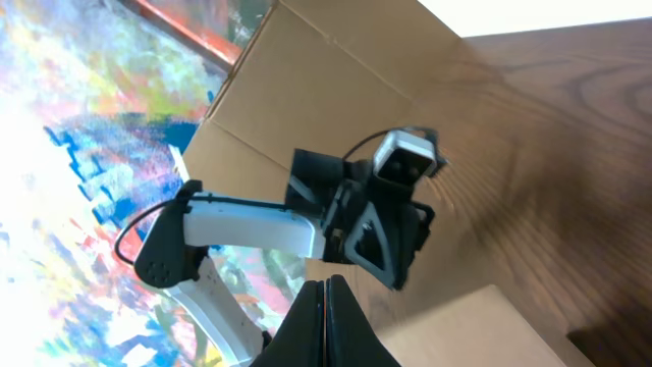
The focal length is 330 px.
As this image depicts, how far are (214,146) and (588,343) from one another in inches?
37.07

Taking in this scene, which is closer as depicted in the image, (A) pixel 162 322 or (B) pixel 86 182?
(B) pixel 86 182

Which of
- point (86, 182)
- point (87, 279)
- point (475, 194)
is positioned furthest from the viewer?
point (87, 279)

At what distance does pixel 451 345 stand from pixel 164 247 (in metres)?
0.341

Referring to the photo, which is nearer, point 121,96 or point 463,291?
point 463,291

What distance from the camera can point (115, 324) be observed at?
1.226 metres

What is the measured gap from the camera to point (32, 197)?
1.033m

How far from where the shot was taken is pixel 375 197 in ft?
1.019

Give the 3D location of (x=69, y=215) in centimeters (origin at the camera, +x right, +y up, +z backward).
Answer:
(-82.4, -10.9, -106.6)

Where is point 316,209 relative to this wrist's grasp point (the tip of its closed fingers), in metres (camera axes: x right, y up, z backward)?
(-0.008, 0.001, -0.312)

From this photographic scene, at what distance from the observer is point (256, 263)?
1175 mm

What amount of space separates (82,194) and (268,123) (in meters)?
0.647

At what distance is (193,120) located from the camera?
98.6 cm

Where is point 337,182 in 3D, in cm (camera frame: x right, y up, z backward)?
(1.7, -0.1, -38.3)

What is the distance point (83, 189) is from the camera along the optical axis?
1041 mm

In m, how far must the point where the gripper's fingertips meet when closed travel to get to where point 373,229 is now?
0.205

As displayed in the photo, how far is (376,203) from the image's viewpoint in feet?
0.995

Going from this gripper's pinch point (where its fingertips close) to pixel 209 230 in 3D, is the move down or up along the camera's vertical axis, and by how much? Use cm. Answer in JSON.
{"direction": "down", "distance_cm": 2.6}

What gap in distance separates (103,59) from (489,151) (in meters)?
1.010

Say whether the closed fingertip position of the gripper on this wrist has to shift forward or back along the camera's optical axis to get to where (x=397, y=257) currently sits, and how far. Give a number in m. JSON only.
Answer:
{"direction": "forward", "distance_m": 0.174}

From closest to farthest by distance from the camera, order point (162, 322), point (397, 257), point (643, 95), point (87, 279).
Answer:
1. point (397, 257)
2. point (643, 95)
3. point (87, 279)
4. point (162, 322)

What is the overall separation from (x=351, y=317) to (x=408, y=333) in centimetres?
28.7

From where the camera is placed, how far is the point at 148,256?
415 millimetres

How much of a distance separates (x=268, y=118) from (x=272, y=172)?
168 millimetres

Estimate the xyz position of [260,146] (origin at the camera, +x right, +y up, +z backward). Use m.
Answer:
(-0.189, 0.108, -1.002)

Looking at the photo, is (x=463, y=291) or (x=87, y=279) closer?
(x=463, y=291)

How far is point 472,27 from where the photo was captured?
798 millimetres
